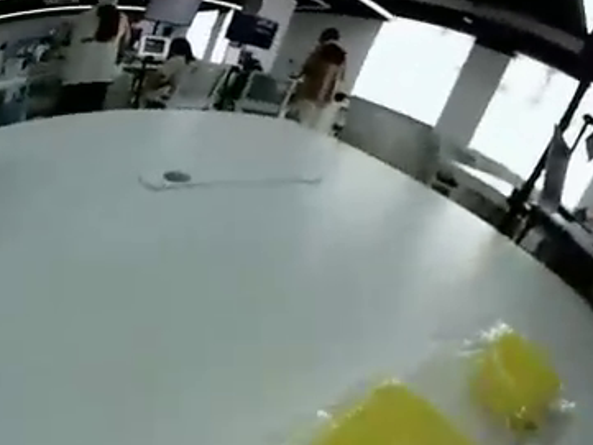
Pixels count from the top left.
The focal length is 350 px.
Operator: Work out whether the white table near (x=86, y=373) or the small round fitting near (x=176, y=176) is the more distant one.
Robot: small round fitting
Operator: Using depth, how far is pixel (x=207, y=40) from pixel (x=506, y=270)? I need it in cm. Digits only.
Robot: 626.7
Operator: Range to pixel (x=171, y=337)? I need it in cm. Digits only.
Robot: 19.9
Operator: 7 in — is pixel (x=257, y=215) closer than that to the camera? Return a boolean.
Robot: false
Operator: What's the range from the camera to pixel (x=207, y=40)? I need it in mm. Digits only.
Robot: 5424
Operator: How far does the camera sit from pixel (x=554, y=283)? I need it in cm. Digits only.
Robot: 58.5
